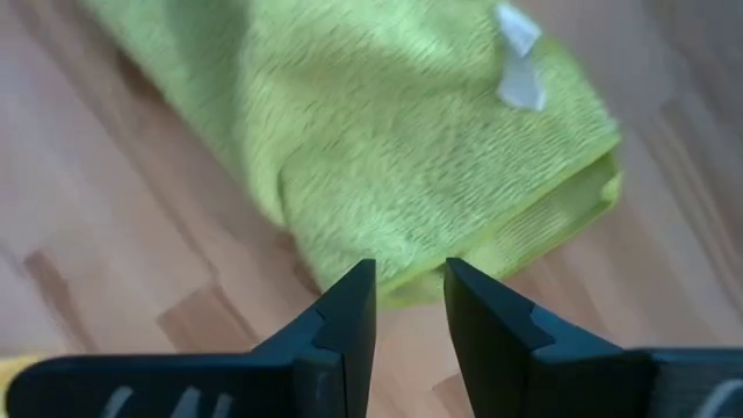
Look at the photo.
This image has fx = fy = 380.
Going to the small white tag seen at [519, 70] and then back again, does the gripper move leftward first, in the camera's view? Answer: no
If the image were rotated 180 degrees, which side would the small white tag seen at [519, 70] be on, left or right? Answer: left
